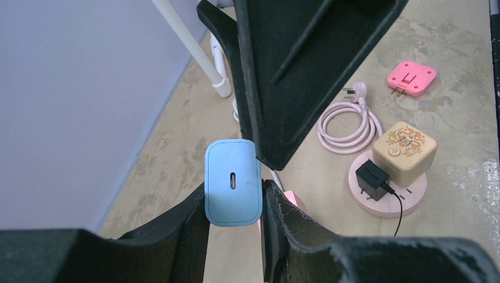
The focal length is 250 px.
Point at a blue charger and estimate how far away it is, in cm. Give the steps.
Pixel: (233, 178)
Endpoints: (233, 139), (233, 226)
Apparent span = 226 - 139 = 87 px
True span ≈ 4.2 cm
Depth = focal length × true span / apparent span = 250 × 4.2 / 87 = 12.1 cm
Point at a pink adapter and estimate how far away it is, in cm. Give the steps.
Pixel: (410, 79)
Endpoints: (391, 72), (430, 84)
Apparent span = √((430 - 391)² + (84 - 72)²) = 41 px
True span ≈ 6.6 cm
Depth = focal length × true span / apparent span = 250 × 6.6 / 41 = 40.2 cm
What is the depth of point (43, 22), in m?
0.493
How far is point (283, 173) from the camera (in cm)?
46.1
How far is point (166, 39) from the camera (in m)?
0.749
